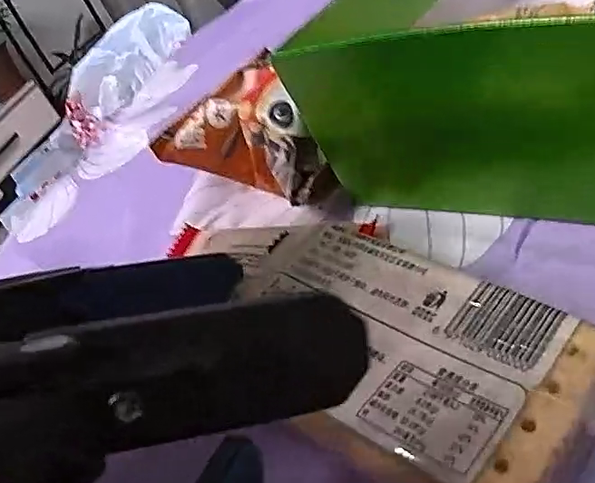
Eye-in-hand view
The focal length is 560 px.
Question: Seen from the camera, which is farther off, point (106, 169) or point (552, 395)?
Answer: Point (106, 169).

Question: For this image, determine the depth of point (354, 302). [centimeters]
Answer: Approx. 14.7 cm.

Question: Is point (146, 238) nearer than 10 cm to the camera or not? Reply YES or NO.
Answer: NO.

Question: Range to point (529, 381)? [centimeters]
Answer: Approx. 11.1 cm.

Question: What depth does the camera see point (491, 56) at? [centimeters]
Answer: Approx. 13.4 cm.

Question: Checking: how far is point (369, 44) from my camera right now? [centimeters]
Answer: Approx. 15.5 cm.

